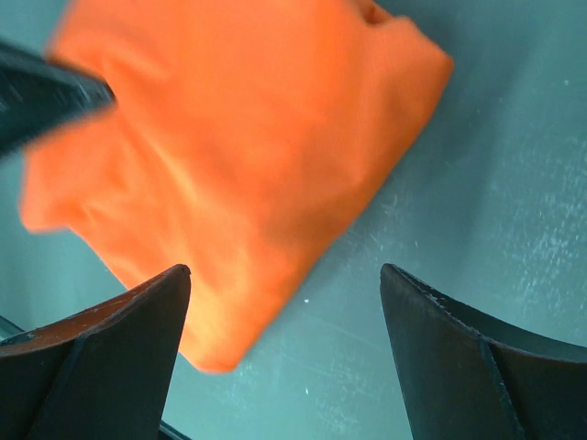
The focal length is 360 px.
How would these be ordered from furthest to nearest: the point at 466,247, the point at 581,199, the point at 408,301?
the point at 466,247 → the point at 581,199 → the point at 408,301

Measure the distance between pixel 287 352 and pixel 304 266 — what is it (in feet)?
0.268

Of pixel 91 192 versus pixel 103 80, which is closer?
pixel 103 80

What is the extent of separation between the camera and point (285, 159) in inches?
7.40

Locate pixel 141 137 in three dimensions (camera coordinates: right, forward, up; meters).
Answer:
(-0.092, 0.216, 0.051)

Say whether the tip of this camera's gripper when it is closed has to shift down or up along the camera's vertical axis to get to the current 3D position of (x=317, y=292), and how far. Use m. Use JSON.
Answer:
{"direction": "down", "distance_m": 0.023}

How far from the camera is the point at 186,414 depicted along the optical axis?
1.069 feet

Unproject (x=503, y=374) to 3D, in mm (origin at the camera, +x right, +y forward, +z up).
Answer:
(38, 65, -28)

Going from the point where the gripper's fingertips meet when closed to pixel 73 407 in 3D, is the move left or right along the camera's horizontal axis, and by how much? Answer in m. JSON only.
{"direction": "left", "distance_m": 0.039}

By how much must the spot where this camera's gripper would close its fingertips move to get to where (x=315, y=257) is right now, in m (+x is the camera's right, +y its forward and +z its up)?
(0.016, 0.055, 0.001)

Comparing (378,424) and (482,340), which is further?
(378,424)

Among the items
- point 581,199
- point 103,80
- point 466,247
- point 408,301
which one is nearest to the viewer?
point 408,301

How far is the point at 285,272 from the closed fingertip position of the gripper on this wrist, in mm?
53

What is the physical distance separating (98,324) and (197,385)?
0.829 ft

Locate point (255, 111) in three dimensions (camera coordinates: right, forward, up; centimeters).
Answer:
(-2.0, 19.1, 5.9)

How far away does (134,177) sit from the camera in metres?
0.224

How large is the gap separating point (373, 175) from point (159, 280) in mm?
108

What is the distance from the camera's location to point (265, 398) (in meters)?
0.273

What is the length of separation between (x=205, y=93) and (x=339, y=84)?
0.261 feet

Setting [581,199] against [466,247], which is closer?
[581,199]

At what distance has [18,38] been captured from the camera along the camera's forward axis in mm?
283

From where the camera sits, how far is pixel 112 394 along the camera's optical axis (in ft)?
0.273

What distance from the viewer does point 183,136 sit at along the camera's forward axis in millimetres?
212

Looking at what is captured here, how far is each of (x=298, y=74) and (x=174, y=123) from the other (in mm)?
83

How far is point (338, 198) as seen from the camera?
182 mm

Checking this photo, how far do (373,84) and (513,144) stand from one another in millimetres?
67

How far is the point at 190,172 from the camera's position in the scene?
21.2cm
